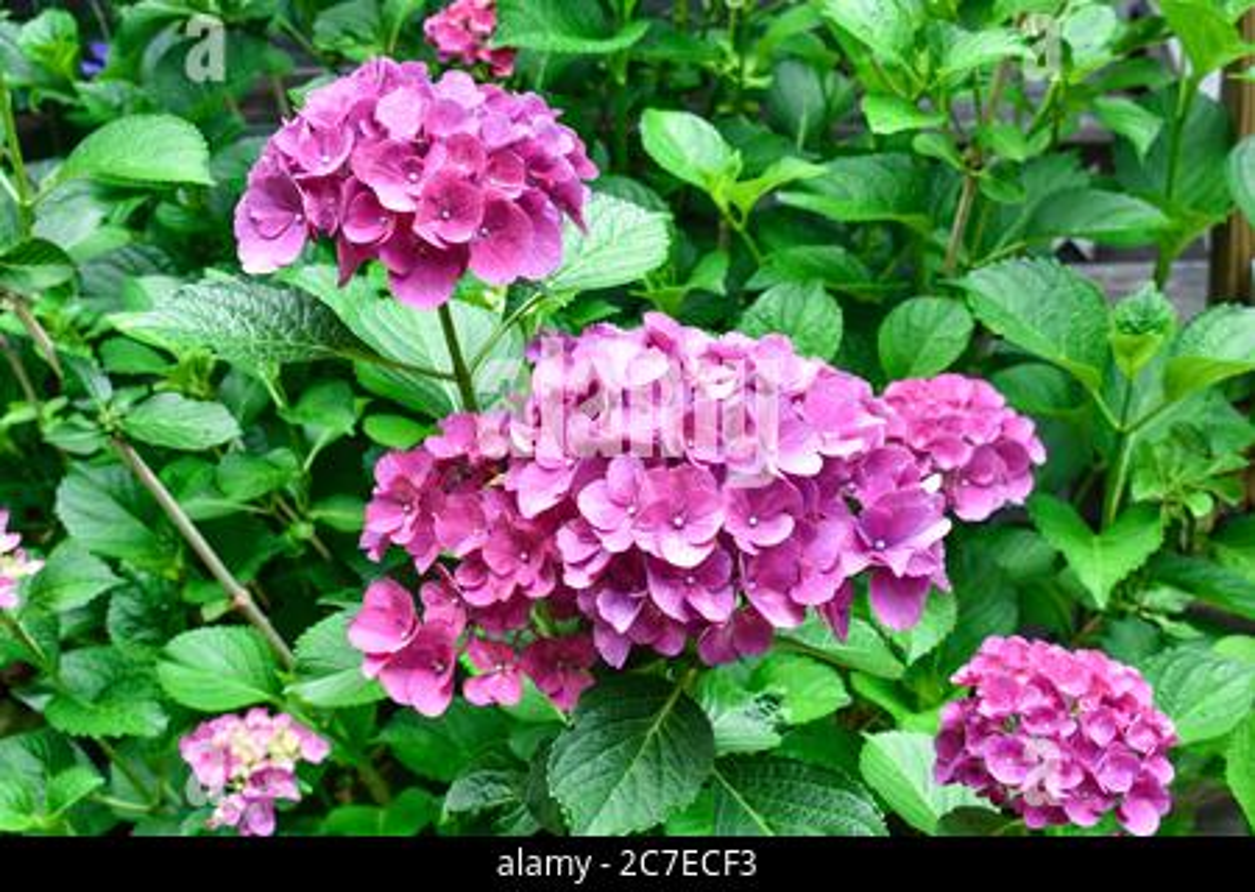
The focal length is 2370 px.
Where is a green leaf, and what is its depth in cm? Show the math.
Pixel: (244, 324)
Endpoints: (112, 316), (358, 341)
Size in the image = √((358 - 112)² + (341 - 316)²) = 247 px
Actual size ≈ 11.5 cm
Depth = focal length × actual size / size in the image = 2370 × 11.5 / 247 = 110.3 cm
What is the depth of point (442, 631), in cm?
110.0
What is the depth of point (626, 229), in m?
1.196
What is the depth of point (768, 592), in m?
1.032
